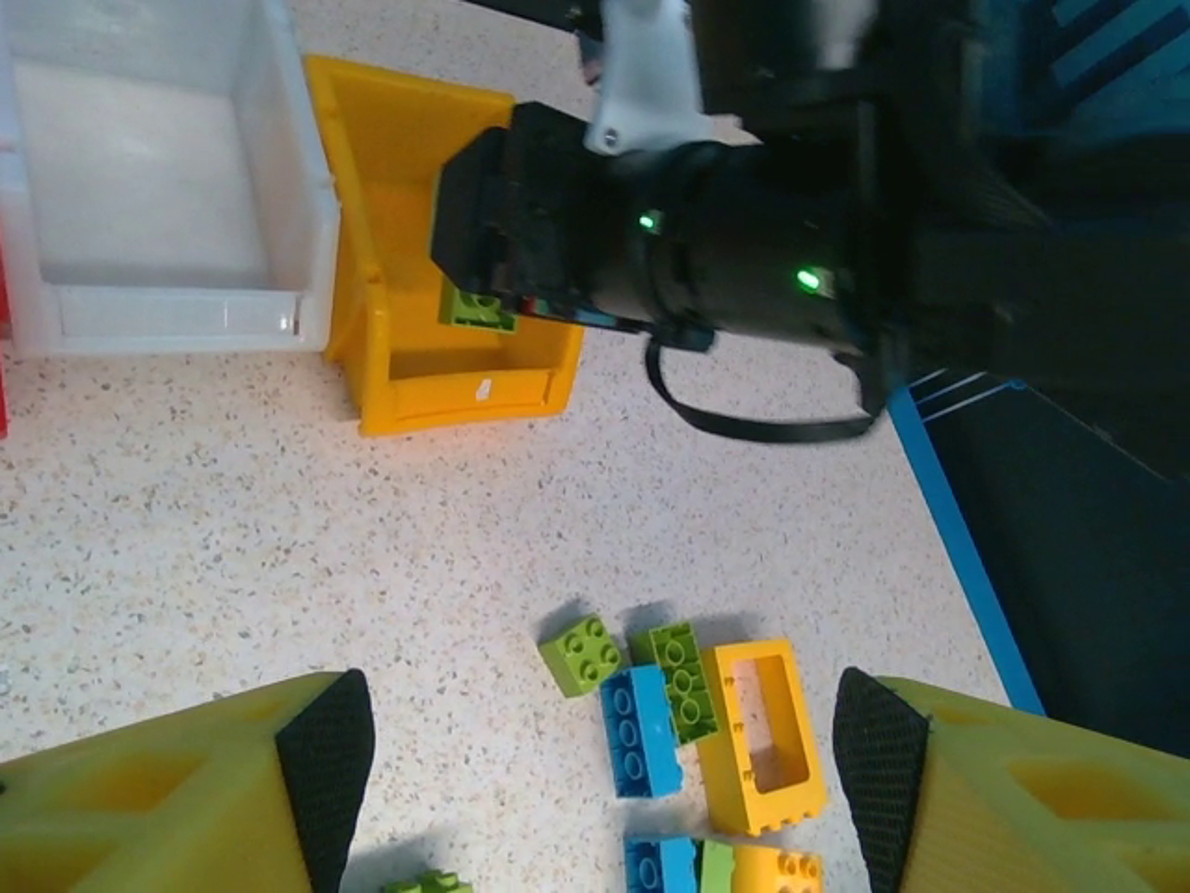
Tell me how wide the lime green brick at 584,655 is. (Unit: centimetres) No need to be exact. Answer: 3 centimetres
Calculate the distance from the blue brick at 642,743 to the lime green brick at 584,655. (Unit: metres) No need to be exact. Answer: 0.05 metres
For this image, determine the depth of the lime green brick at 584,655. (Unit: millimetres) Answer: 377 millimetres
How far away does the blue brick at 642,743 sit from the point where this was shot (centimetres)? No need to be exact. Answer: 36 centimetres
